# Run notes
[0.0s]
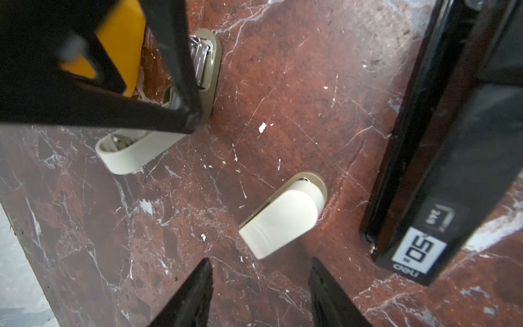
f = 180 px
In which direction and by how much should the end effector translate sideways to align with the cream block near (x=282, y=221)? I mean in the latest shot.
right: 13 millimeters
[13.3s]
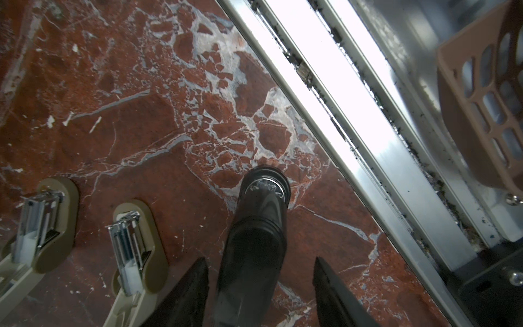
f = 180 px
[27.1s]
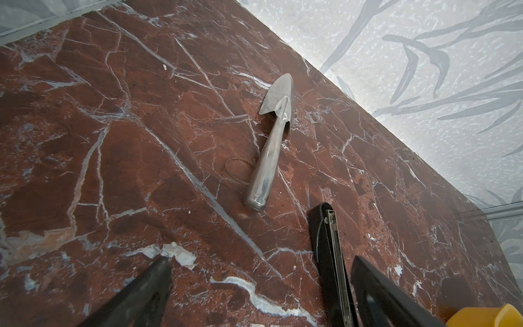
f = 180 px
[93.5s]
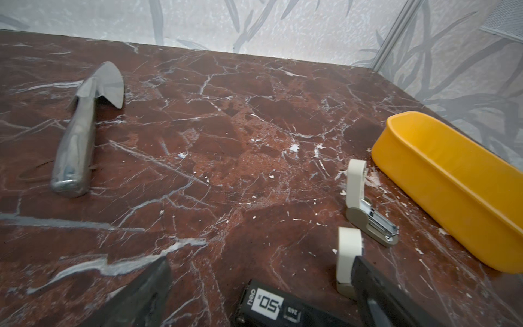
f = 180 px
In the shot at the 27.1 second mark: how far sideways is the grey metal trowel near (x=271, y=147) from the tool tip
right: 17 millimeters
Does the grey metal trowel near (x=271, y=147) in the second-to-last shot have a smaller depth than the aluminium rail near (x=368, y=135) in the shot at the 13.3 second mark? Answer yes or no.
no
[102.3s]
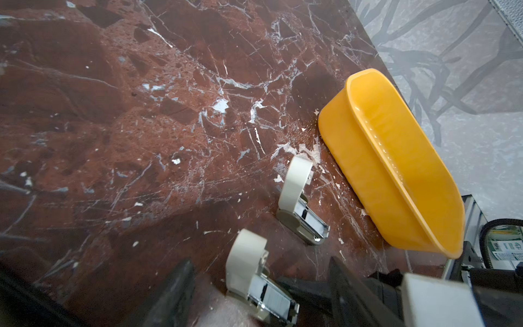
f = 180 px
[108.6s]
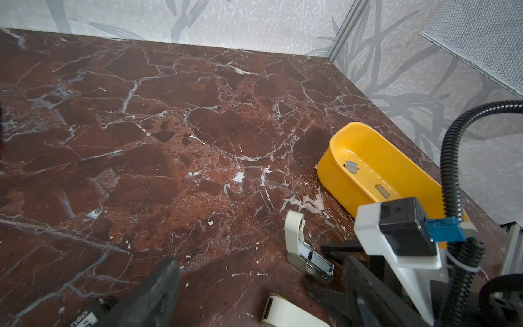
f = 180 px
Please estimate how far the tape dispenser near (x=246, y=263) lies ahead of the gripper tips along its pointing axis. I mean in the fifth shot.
14 millimeters
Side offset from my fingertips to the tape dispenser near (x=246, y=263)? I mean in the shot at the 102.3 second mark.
left: 8 millimeters
